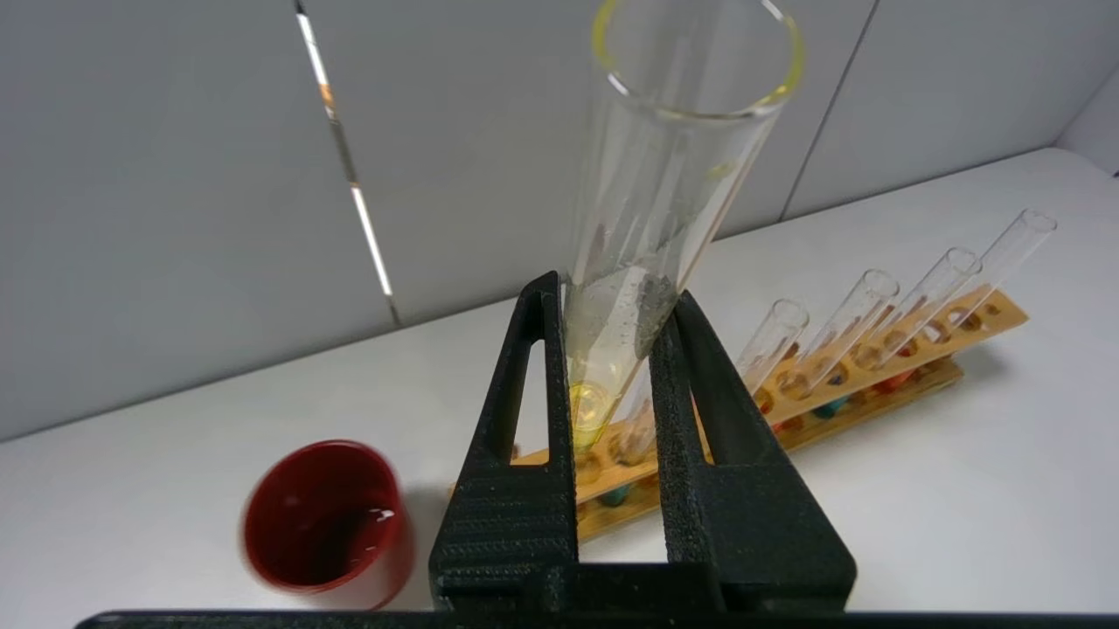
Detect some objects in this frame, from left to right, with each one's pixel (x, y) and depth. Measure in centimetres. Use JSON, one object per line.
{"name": "red cup", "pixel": [329, 524], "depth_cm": 36.5}
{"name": "wooden test tube rack", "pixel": [792, 421], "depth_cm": 42.0}

